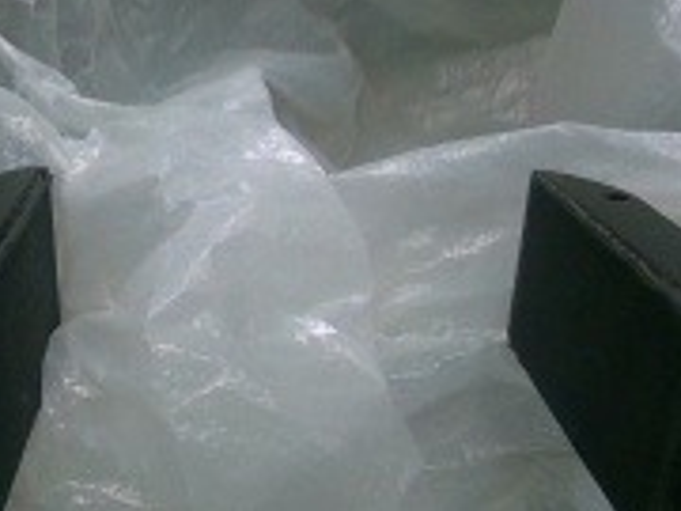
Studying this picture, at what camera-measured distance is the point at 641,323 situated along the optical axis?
8.8 centimetres

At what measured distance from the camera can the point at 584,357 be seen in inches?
3.90

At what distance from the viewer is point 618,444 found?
92mm

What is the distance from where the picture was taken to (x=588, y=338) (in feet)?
0.323
